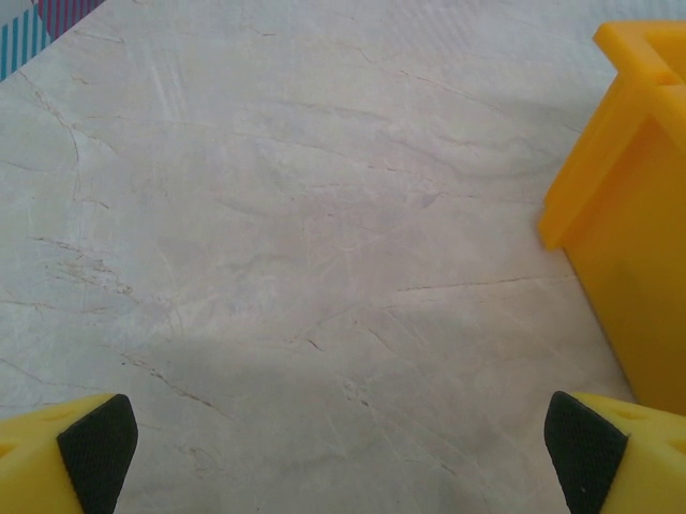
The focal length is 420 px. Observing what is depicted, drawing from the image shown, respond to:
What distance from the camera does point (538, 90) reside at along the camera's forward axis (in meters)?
0.252

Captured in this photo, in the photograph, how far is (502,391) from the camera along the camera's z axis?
0.144 m

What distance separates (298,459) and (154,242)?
0.350 feet

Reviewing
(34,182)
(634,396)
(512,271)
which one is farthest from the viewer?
(34,182)

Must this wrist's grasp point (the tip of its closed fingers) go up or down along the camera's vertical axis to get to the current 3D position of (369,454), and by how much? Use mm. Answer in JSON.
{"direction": "down", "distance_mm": 26}

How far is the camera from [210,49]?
27.2cm

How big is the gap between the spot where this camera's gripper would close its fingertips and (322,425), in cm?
4.7

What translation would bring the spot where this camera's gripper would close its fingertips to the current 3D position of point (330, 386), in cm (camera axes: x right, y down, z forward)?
(-0.3, 0.8, 5.1)

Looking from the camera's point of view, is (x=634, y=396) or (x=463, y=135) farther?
(x=463, y=135)

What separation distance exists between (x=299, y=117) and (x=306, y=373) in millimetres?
145

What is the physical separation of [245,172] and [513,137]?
143mm

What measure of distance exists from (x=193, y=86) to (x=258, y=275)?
0.143 m

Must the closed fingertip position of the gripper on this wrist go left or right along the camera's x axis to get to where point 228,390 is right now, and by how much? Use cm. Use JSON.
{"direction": "left", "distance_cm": 3.7}

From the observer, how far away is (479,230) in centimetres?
18.6

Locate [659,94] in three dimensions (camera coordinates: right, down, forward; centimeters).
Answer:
(9.0, -4.6, 11.6)

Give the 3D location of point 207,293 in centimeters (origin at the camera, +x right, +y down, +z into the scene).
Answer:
(-5.0, 1.4, 16.4)

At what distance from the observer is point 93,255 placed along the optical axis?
173mm

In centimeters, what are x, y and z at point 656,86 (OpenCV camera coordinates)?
(9.1, -4.9, 11.8)

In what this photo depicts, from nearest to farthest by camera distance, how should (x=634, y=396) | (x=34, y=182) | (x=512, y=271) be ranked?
1. (x=634, y=396)
2. (x=512, y=271)
3. (x=34, y=182)

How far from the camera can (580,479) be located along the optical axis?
81 millimetres

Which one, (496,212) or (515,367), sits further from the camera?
(496,212)

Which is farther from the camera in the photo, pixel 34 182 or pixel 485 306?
pixel 34 182

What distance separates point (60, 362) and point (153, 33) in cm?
23.5

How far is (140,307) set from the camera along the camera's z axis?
15.9cm

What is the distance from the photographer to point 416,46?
0.279 m

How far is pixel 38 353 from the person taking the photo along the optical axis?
148 mm

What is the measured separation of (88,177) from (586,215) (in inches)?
8.66
